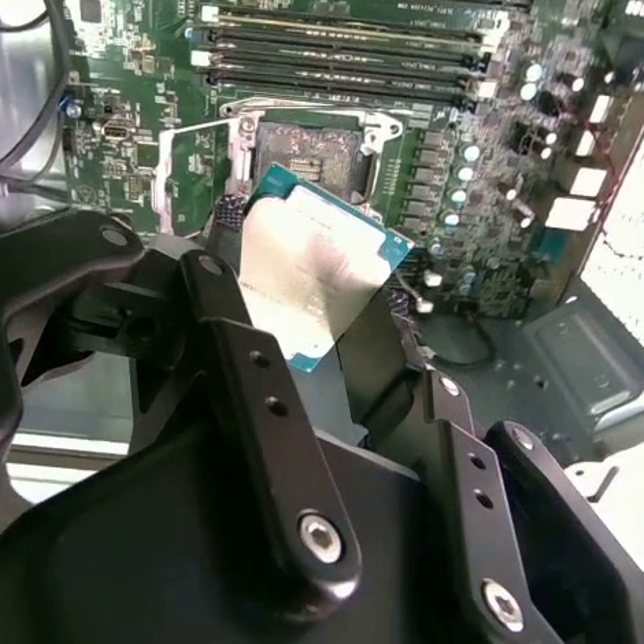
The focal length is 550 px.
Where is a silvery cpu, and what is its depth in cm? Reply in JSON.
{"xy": [311, 254], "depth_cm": 14.5}
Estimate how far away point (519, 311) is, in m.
0.365
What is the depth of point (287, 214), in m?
0.139
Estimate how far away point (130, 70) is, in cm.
29.4
